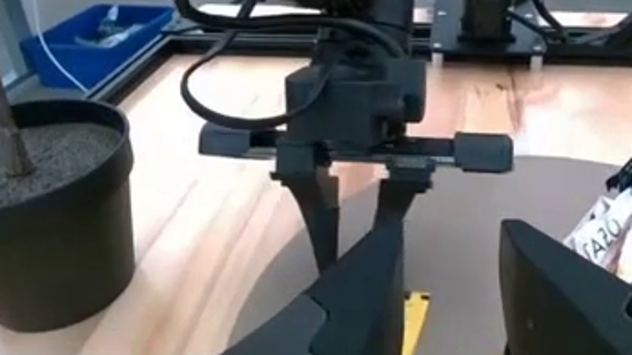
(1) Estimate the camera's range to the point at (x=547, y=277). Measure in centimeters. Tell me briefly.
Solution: The depth of the point at (x=547, y=277) is 7.7 cm.
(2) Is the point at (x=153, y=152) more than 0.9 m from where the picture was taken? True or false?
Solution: False.
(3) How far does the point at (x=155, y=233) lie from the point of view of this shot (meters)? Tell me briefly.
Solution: The point at (x=155, y=233) sits 0.432 m from the camera.
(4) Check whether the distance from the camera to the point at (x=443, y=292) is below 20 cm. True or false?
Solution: False.
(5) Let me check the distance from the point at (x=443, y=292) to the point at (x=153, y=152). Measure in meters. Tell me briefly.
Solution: Taking depth into account, the point at (x=443, y=292) and the point at (x=153, y=152) are 0.289 m apart.
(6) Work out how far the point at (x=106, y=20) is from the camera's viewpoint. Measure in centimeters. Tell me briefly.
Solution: Relative to the camera, the point at (x=106, y=20) sits at a depth of 298.3 cm.
